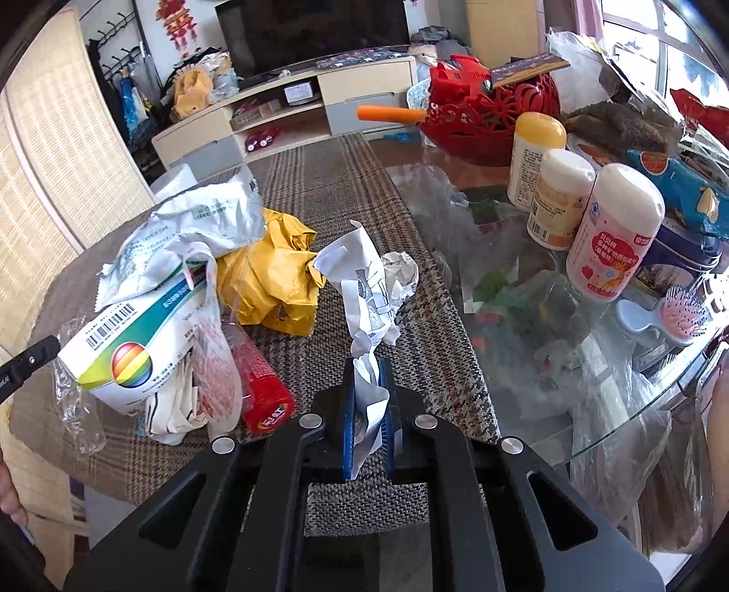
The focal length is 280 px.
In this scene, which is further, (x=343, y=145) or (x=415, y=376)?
(x=343, y=145)

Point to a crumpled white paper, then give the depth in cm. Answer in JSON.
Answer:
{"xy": [369, 283], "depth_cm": 10.7}

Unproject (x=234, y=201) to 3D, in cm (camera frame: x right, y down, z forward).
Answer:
(-7.2, -5.4, 13.7)

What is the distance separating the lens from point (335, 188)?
12.61 inches

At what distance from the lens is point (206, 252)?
13.3cm

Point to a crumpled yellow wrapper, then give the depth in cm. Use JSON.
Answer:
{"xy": [274, 273], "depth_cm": 15.2}

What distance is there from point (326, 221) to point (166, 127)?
1.69 m

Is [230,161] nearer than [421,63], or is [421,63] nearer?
[421,63]

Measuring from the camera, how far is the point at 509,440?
6.3cm

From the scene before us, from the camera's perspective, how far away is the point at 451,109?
0.24 meters

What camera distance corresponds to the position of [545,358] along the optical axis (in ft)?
0.72

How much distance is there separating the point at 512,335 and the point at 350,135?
1.337 ft

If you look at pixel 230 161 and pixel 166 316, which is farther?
pixel 230 161

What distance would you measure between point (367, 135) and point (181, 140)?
103.2 centimetres

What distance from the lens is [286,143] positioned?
1.31 metres

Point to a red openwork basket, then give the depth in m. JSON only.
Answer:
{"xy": [488, 114], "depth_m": 0.221}

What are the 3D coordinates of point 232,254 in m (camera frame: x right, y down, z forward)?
(-0.077, -0.027, 0.150)

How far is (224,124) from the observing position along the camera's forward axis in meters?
1.11

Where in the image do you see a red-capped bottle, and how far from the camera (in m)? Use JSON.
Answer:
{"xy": [262, 387], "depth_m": 0.150}

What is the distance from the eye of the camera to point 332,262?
4.13 inches

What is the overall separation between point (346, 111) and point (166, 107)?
3.697 feet
